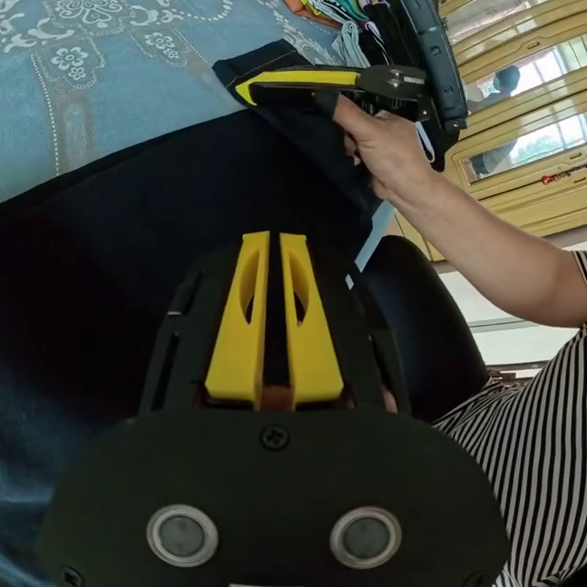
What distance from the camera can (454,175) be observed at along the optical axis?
1452 mm

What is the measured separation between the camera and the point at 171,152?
0.215 meters

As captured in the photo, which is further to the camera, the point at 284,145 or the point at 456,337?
the point at 456,337

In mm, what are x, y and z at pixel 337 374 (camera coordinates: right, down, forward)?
(13, 24, 73)

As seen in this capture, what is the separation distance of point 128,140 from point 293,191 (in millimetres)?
212

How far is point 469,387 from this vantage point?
443 mm

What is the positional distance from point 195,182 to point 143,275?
0.358ft

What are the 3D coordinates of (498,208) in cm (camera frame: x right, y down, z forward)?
(147.3, -52.4, 141.2)

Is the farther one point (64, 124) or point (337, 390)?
point (64, 124)

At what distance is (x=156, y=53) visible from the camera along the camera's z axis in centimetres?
20.1

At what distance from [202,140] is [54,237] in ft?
0.615

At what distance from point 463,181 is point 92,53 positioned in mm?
1998

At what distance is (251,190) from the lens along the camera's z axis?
10.89 inches

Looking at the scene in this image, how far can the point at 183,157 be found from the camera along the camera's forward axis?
0.735 feet

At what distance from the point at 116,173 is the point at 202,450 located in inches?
9.29

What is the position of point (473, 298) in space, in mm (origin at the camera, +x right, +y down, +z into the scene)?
(1537, 98, 1908)

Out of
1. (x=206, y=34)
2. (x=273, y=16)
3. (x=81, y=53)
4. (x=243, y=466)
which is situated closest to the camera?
(x=243, y=466)

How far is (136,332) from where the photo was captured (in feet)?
0.611

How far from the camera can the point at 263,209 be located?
284 mm

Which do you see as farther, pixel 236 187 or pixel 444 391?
pixel 444 391

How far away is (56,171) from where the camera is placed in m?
0.149

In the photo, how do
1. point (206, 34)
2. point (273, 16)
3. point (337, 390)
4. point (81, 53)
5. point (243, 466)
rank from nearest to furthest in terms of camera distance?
point (243, 466) → point (337, 390) → point (81, 53) → point (206, 34) → point (273, 16)

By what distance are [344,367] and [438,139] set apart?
2.281 feet
